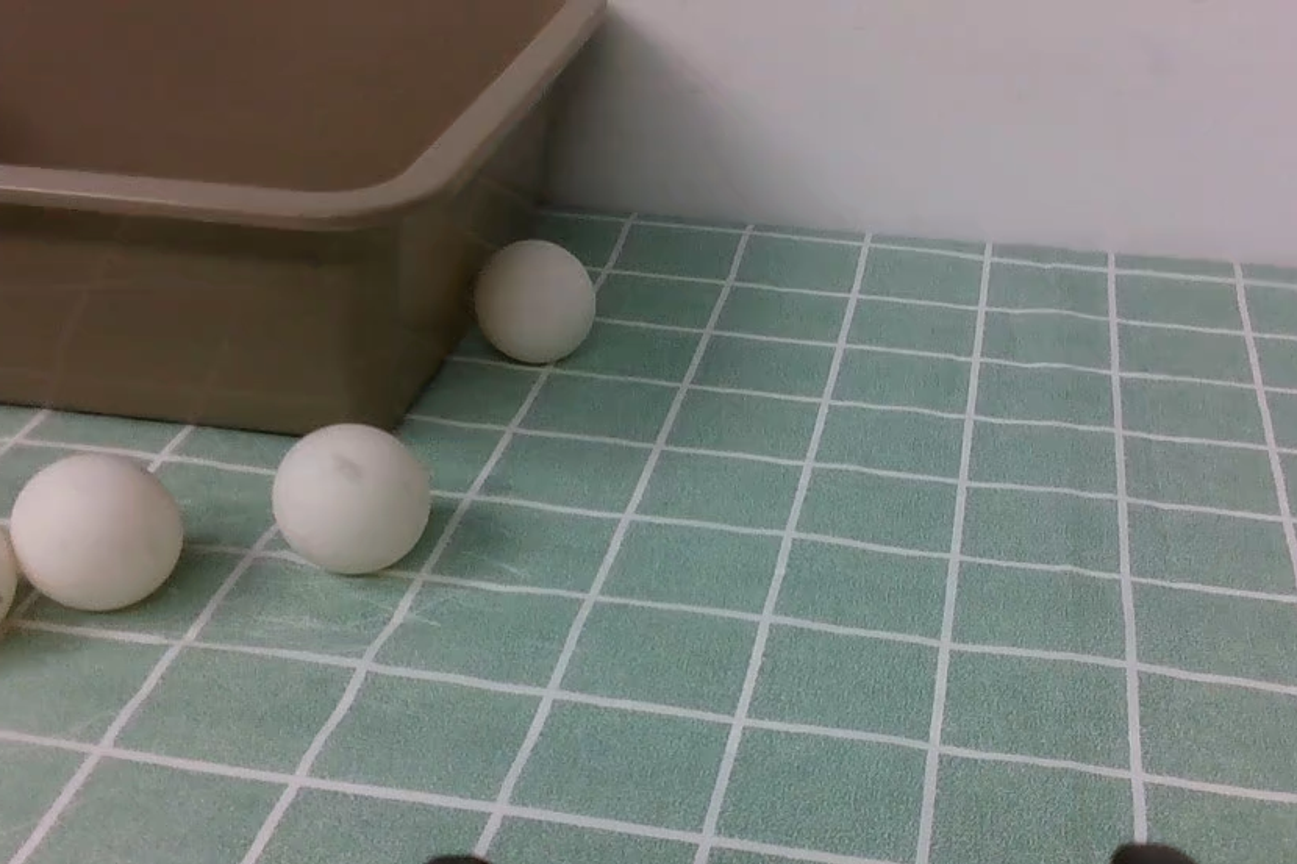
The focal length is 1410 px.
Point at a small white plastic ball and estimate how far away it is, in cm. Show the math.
Position in the image: (99, 533)
Edges: (68, 458), (127, 605)
Apparent span = √((127 - 68)² + (605 - 458)²) = 158 px
Physical span ≈ 3.8 cm
Distance = focal length · physical span / apparent span = 1410 · 3.8 / 158 = 33.9 cm
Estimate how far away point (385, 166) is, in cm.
57.8
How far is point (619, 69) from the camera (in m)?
0.542
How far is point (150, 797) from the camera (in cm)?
31.1
